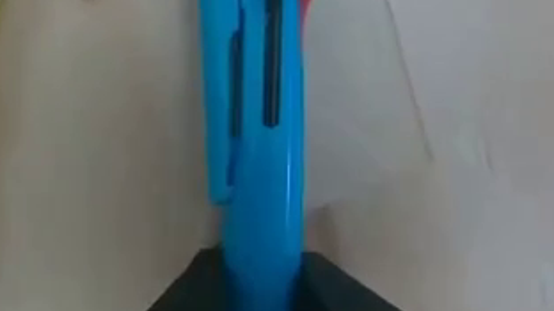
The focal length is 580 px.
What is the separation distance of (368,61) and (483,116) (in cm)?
2.4

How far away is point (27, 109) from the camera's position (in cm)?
9.5

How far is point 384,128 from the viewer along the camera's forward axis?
0.355 ft

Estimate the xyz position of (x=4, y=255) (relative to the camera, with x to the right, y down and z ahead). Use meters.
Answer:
(-0.049, 0.018, 0.099)

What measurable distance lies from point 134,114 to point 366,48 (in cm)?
4.2

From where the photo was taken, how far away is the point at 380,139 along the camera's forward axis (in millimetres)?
109

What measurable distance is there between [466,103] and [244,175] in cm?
4.4

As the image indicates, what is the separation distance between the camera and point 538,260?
0.119 m

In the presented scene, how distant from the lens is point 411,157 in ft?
0.362

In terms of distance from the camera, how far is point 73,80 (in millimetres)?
96

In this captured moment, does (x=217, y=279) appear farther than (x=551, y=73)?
No

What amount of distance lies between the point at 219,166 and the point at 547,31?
0.064m

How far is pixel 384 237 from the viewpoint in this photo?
0.112 meters

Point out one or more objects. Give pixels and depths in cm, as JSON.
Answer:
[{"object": "blue pen", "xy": [261, 102], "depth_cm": 9.4}]

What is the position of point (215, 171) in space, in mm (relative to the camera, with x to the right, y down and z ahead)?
(-11, 3, 97)

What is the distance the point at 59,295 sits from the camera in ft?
0.335

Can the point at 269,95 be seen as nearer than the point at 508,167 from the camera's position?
Yes
